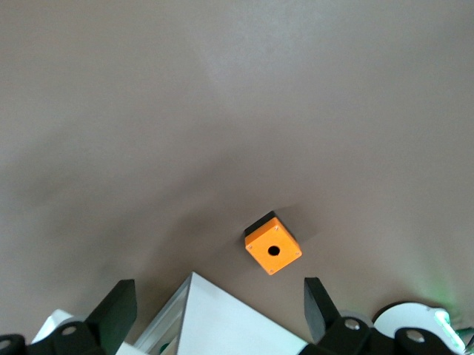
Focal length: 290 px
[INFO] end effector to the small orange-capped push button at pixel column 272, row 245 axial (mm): 347
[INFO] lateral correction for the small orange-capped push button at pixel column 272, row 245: right
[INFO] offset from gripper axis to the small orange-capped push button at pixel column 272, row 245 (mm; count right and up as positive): 75, -103
